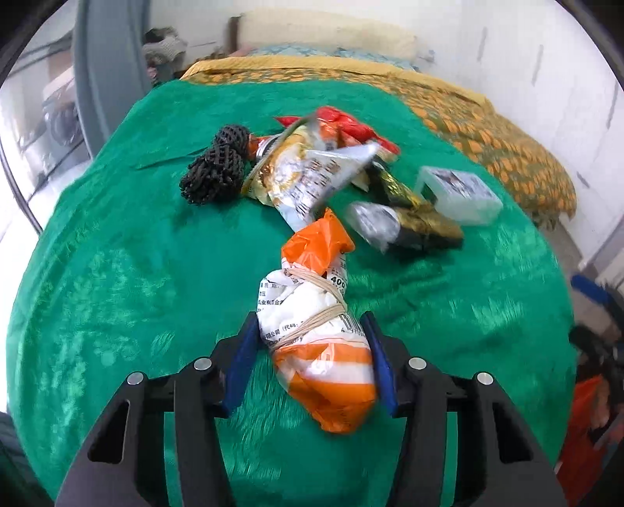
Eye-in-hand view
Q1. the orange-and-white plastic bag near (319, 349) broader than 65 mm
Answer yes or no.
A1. No

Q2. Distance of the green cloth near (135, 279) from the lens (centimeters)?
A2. Close to 14.0 cm.

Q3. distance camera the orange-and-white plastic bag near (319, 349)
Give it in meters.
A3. Maybe 0.090 m.

